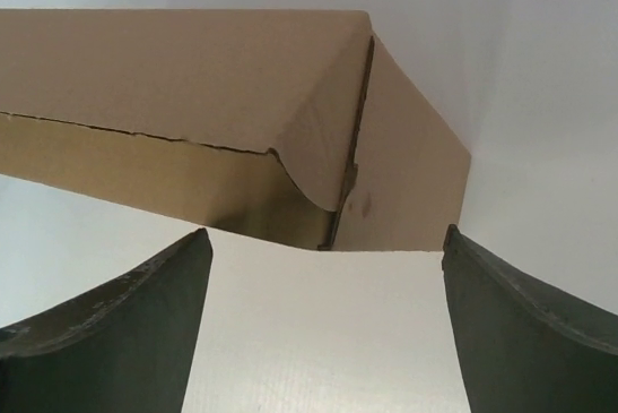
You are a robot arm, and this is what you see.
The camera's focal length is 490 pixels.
The straight-line distance between the gripper tips and the box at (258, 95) is 4.9 centimeters.
